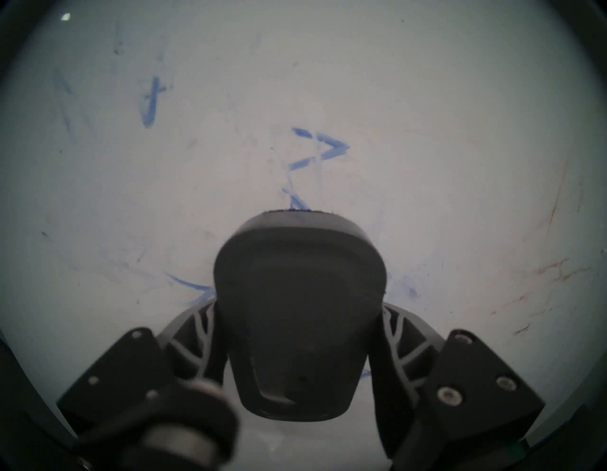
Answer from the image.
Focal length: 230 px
How far does the dark grey eraser at <298, 295> lie from the point of view of this shot? Reply in plain English.
=> The distance from the camera to the dark grey eraser at <298, 295> is 8.4 cm.
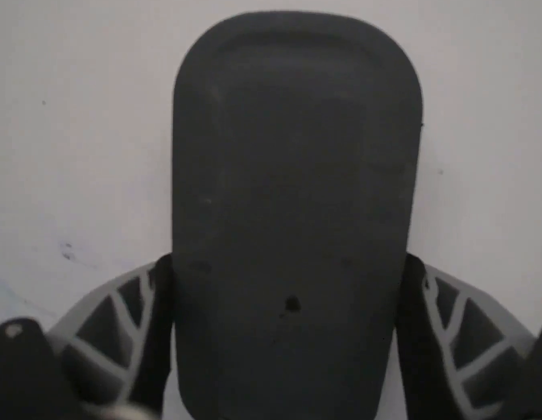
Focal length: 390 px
How far does the eraser at <296, 225> lie from the point of view of this shot? Reply in plain English.
=> The distance from the camera to the eraser at <296, 225> is 9.2 cm.
